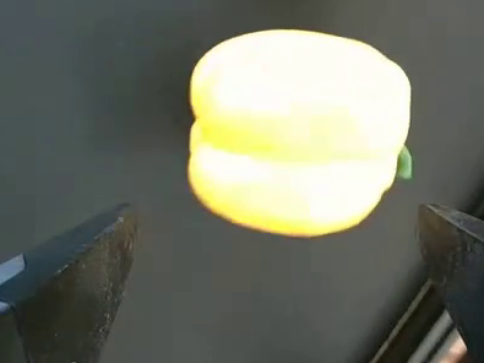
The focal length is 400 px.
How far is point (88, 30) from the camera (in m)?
0.180
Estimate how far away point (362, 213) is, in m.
0.130
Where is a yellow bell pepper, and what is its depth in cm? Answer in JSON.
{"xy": [302, 92], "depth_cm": 11.6}
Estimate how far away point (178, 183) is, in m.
0.205
